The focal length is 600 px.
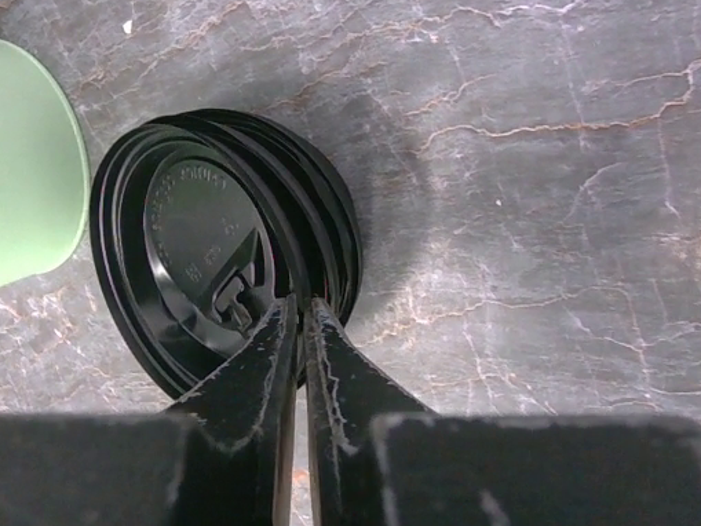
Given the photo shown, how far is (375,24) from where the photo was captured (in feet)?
0.570

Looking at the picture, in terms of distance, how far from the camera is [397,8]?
0.559 ft

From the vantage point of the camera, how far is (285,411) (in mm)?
80

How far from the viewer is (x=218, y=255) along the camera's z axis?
18.5cm

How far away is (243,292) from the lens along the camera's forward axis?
184mm

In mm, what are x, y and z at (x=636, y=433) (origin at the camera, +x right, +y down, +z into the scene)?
(16, 10, 35)

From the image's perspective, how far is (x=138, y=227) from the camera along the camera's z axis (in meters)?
0.194

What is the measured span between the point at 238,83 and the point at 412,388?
0.119 meters

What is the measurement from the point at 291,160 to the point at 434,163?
0.043m

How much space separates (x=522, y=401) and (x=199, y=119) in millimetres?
131

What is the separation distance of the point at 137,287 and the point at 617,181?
15.0 centimetres

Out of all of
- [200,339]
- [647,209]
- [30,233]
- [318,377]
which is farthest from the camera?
[30,233]

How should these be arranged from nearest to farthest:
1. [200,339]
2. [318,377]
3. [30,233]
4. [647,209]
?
[318,377]
[647,209]
[200,339]
[30,233]

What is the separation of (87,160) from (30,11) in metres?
0.063

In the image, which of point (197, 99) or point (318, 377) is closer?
point (318, 377)

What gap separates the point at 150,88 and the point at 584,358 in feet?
0.564

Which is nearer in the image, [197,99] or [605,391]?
[605,391]

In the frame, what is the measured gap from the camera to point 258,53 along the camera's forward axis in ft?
0.628

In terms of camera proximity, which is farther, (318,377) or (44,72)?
(44,72)

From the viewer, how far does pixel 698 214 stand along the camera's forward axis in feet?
0.515

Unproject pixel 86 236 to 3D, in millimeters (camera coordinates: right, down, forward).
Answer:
(-114, -12, 248)

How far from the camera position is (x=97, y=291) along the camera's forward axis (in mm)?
255

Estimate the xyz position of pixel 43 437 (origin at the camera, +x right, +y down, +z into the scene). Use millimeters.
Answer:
(-17, 10, 32)
